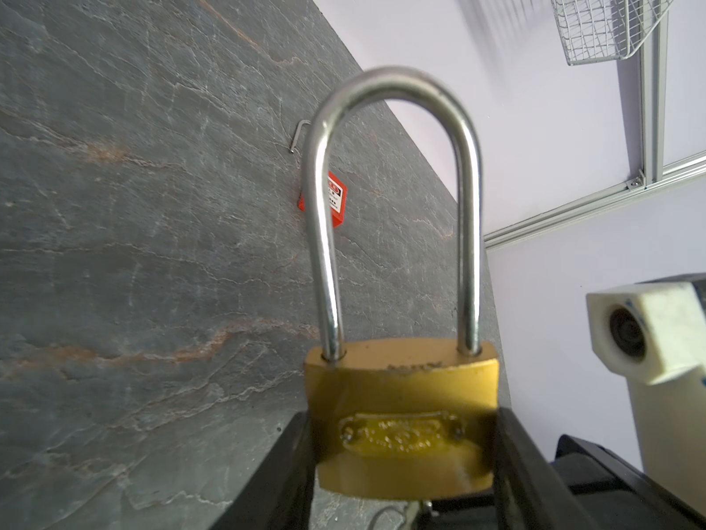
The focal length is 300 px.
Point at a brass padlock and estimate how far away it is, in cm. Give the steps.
Location: (401, 396)
Opposite edges: (398, 66), (403, 499)
Size in the image = sqrt((403 - 398)^2 + (499 - 66)^2) = 433 px
Actual size: about 10.4 cm
Distance = focal length * actual size / size in the image = 300 * 10.4 / 433 = 7.2 cm
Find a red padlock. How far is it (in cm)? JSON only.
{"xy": [339, 205], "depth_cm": 28.8}
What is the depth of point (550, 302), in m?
0.708
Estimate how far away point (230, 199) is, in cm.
21.6
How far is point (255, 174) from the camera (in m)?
0.240
